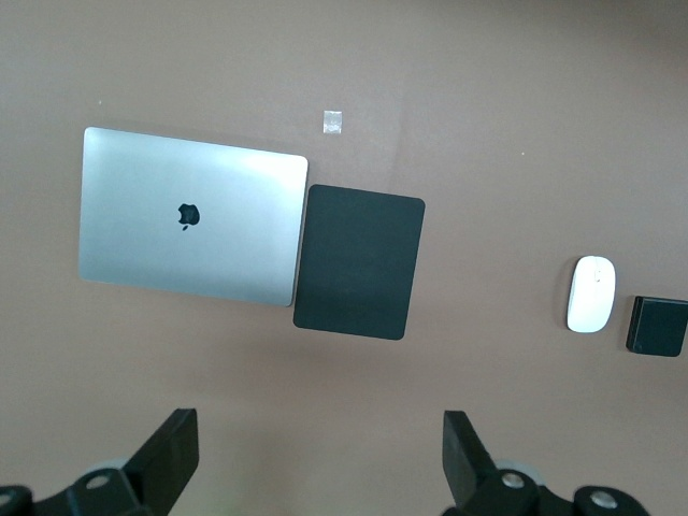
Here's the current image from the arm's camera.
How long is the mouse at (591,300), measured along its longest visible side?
The estimated length of the mouse at (591,300) is 11.1 centimeters.

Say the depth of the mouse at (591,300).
In this image, the depth of the mouse at (591,300) is roughly 58.2 centimeters.

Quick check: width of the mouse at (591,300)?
Width-wise, the mouse at (591,300) comes in at 5.9 centimeters.

